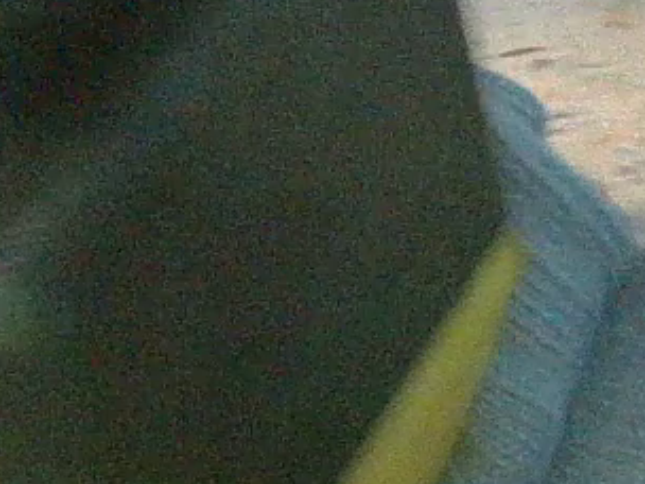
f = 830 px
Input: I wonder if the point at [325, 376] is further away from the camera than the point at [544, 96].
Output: No
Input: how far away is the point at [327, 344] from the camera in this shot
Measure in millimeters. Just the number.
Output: 66
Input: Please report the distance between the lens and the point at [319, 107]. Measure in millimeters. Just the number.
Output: 63
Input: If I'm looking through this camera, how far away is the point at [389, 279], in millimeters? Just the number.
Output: 71
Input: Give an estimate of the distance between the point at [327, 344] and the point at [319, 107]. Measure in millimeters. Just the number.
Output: 18
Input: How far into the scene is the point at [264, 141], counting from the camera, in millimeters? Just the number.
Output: 59
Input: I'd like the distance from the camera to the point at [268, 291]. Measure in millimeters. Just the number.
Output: 61
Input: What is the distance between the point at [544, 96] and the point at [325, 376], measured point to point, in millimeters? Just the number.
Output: 74
